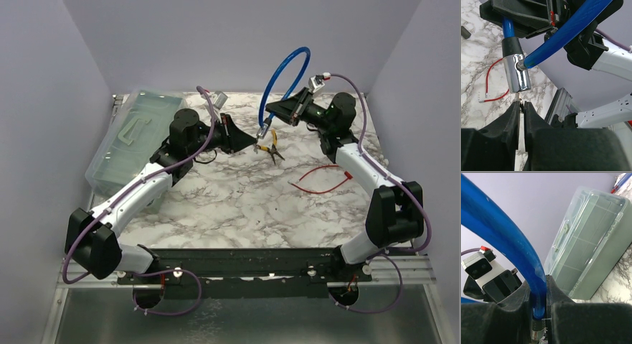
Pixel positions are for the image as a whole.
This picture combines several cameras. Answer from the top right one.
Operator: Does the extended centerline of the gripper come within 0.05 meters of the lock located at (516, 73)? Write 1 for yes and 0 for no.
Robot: 1
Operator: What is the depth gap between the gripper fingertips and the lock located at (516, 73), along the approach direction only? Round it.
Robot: about 0.02 meters
